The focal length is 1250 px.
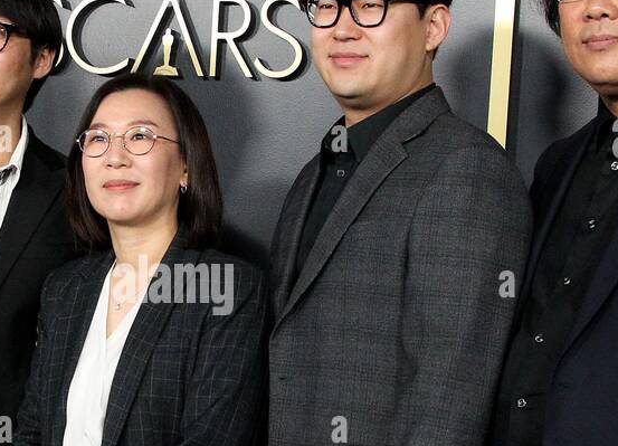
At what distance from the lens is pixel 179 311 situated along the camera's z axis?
2592 mm

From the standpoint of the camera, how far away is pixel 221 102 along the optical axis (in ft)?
11.7

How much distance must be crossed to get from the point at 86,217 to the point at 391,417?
83cm

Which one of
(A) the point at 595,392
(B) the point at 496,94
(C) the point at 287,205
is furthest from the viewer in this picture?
(B) the point at 496,94

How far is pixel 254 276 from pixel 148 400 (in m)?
0.36

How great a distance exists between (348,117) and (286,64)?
2.51 ft

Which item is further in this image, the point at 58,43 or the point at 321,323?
the point at 58,43

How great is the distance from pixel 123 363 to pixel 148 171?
42 centimetres

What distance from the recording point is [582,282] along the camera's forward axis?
96.7 inches

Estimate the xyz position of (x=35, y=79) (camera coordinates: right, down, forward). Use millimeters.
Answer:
(-667, -350, 3045)

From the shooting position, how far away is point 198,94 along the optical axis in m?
3.58

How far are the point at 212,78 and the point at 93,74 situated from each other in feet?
1.14

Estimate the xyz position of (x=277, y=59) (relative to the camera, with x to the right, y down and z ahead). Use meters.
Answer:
(-0.09, -0.45, 3.55)

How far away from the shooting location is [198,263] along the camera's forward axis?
2642mm

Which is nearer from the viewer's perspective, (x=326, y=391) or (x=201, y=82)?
(x=326, y=391)

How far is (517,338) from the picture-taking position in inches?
99.7

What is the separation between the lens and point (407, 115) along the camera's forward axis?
2.66 m

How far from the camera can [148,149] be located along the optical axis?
2.68m

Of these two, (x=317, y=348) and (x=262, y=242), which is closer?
(x=317, y=348)

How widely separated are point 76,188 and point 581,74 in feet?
3.60

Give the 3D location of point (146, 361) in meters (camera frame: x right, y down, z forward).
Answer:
(-0.33, 0.28, 2.54)

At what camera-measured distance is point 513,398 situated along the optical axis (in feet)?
8.10

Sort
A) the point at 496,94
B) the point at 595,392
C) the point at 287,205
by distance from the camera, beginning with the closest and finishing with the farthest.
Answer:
the point at 595,392 < the point at 287,205 < the point at 496,94
